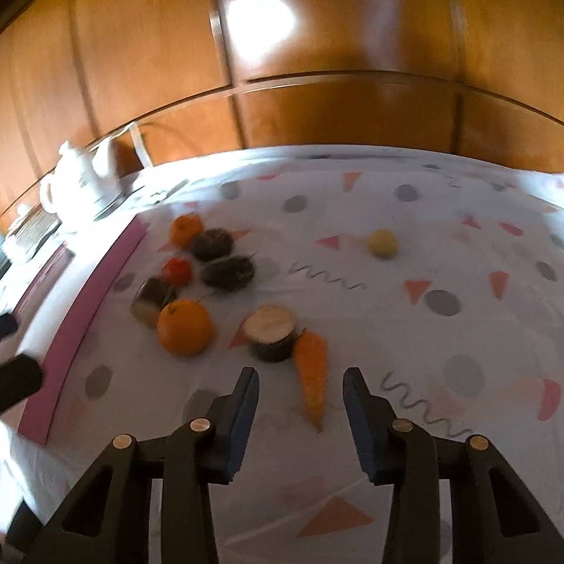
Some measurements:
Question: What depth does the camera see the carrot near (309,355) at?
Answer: about 159 mm

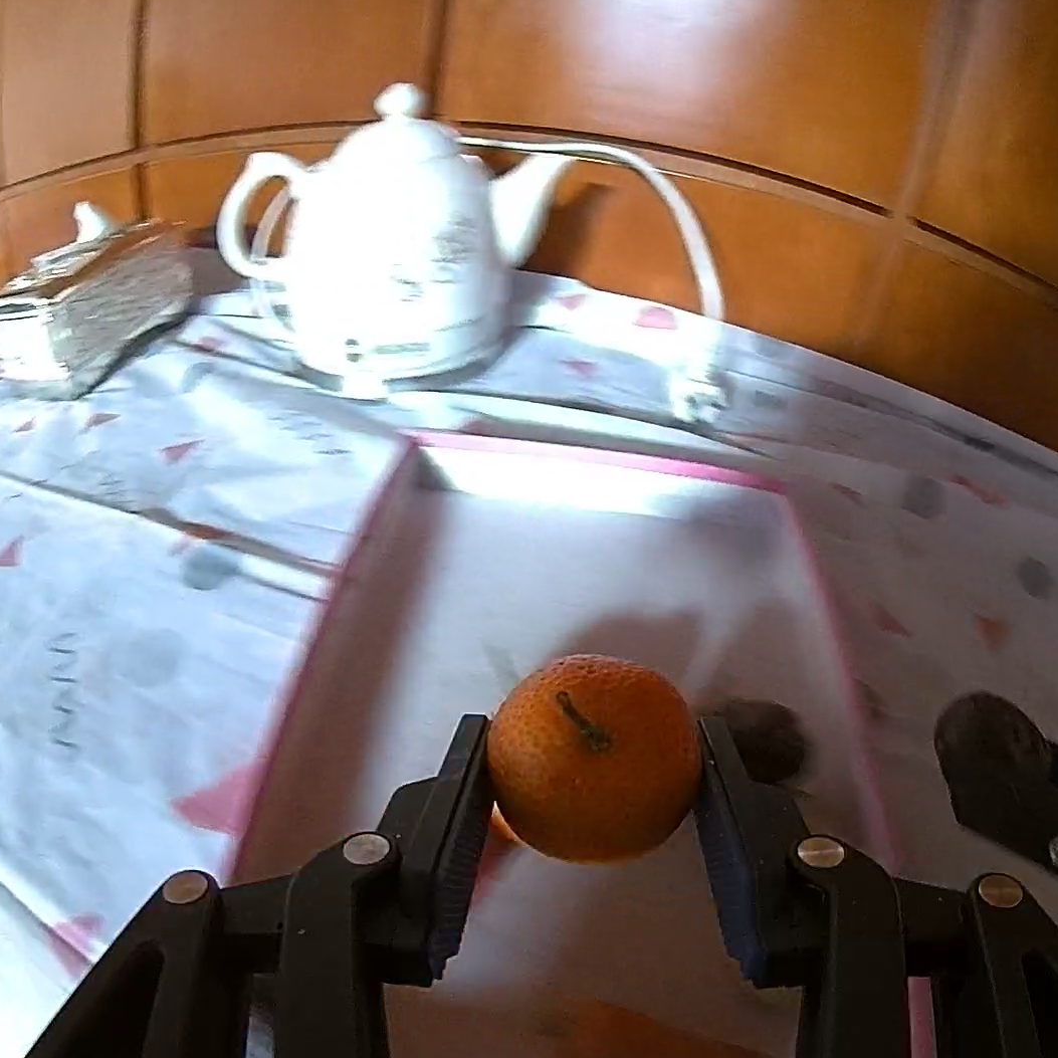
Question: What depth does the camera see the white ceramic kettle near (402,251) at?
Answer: about 315 mm

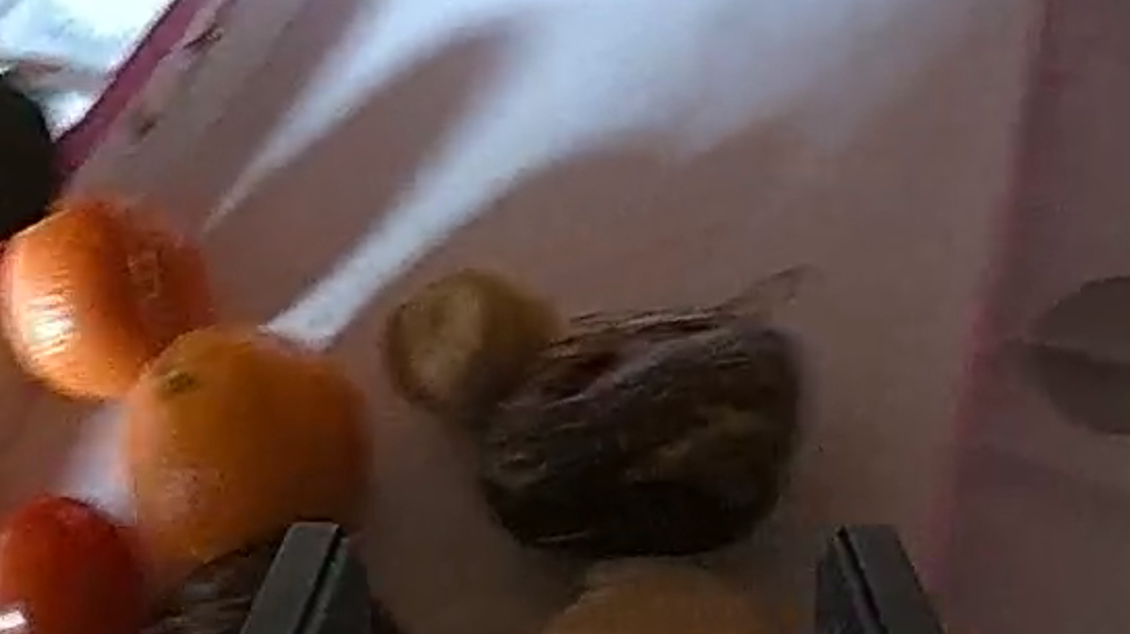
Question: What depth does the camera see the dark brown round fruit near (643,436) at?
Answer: about 158 mm

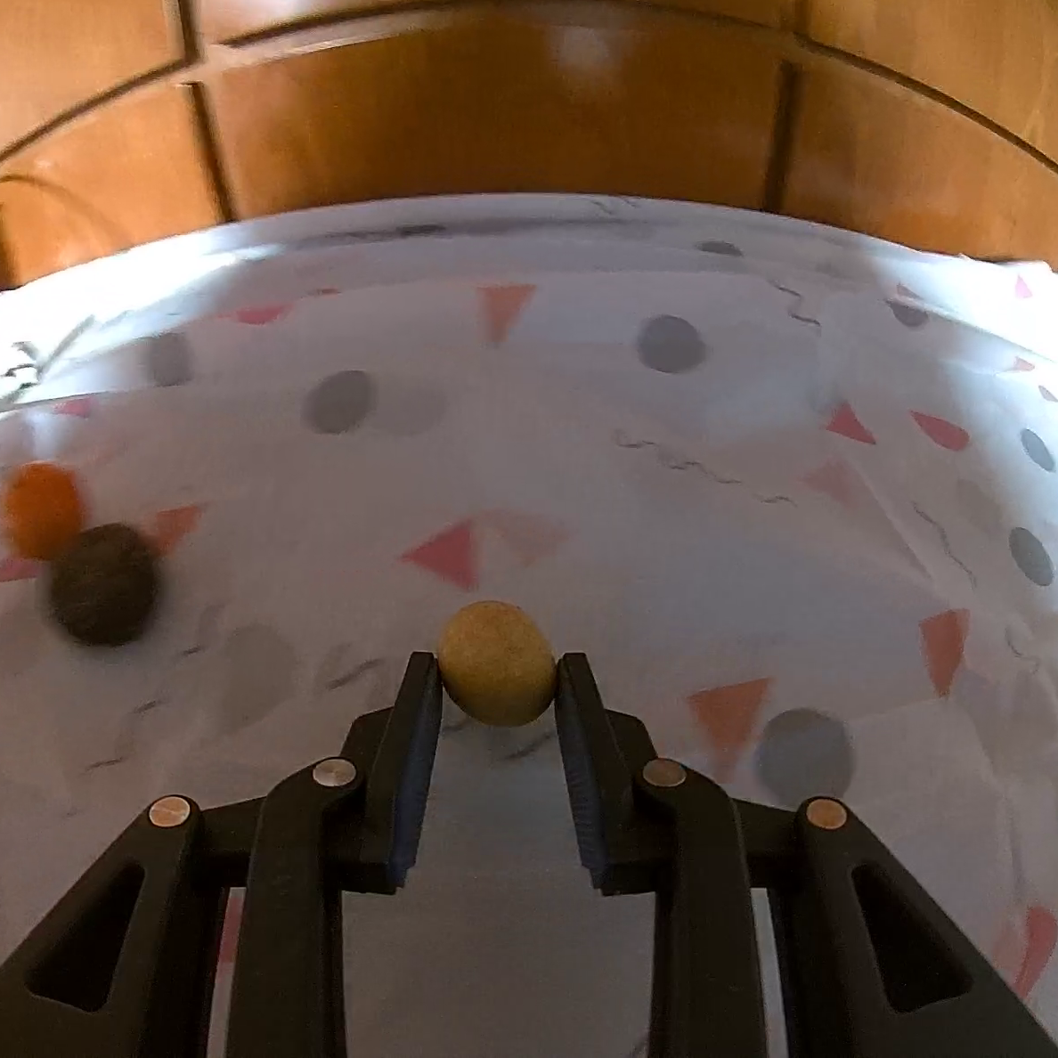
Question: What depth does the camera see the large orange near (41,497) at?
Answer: about 149 mm

